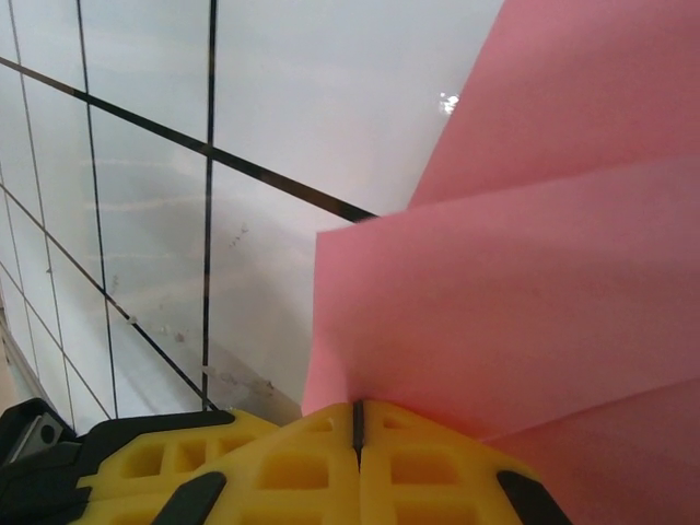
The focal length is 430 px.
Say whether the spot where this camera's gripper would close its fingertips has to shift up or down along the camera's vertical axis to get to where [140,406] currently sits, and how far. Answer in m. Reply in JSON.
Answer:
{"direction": "down", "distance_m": 0.041}

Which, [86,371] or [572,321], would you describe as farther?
[86,371]

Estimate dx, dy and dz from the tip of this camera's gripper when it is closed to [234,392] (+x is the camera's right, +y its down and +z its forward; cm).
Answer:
(-4.4, 1.1, 6.5)

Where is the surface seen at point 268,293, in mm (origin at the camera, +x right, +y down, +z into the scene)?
(-24, 8, 130)

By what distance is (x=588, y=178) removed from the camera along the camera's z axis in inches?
2.52

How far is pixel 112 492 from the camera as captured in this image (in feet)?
0.342

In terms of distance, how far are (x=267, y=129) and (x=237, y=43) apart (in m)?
0.025

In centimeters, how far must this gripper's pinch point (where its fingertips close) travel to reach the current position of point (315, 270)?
3.5

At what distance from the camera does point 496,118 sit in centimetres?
7.3

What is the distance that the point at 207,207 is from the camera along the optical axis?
14.2 cm

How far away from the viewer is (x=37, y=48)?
8.65 inches

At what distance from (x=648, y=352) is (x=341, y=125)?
7.2 centimetres

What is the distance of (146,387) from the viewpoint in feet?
0.728

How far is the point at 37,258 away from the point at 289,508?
0.349 meters

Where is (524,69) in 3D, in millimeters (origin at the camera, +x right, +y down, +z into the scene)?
(28, -32, 69)

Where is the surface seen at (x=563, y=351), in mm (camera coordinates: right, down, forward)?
(35, 14, 70)

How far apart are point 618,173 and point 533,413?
1.67 inches

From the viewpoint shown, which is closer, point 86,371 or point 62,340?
point 86,371

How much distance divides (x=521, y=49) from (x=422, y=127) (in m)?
0.021

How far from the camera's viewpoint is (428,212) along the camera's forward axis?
0.254ft

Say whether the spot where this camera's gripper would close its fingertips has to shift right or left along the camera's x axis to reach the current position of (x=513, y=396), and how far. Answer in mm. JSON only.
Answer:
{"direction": "right", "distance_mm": 27}

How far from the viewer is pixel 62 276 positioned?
284 mm

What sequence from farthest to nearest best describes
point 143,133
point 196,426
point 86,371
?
point 86,371
point 143,133
point 196,426

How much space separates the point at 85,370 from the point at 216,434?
22.9cm

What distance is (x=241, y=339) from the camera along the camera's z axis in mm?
146

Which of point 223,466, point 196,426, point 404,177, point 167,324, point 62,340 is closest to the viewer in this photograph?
point 223,466

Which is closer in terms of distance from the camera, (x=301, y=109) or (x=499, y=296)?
(x=499, y=296)
